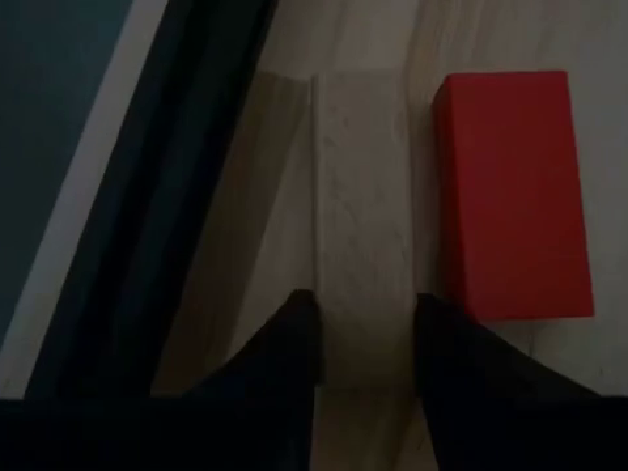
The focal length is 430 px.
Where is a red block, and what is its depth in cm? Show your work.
Location: (513, 217)
Edge pixels: (500, 74), (521, 319)
Apparent size = sqrt((521 - 500)^2 + (319 - 74)^2) = 246 px
Physical size ≈ 5.2 cm
Depth = focal length * physical size / apparent size = 430 * 5.2 / 246 = 9.1 cm
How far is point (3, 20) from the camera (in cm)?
10.9
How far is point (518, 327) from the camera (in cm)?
10.1
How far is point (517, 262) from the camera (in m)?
0.087
